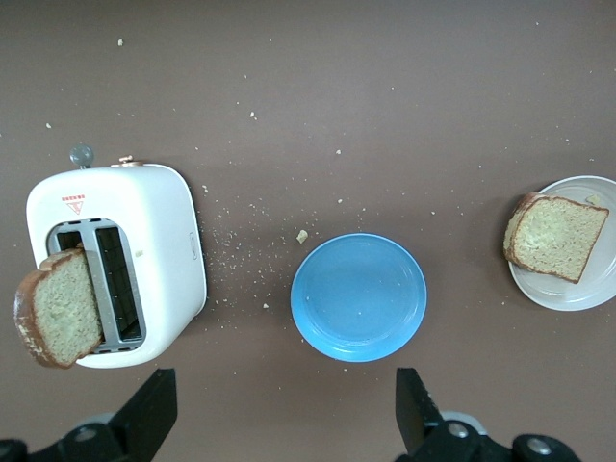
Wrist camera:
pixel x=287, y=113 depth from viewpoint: 51.7 cm
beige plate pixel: x=597, y=289
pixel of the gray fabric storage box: can't see any gray fabric storage box
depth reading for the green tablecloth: not in the image
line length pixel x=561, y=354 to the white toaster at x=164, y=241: 61.2 cm
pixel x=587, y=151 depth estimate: 52.5 cm
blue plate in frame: Y
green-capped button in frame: N
